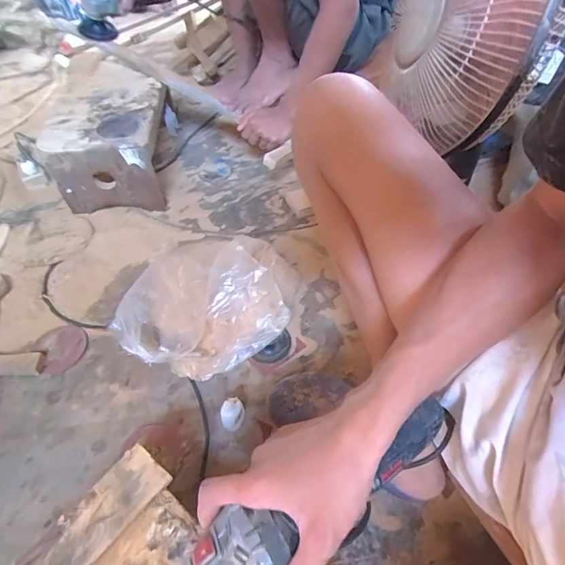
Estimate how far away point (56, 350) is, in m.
0.72
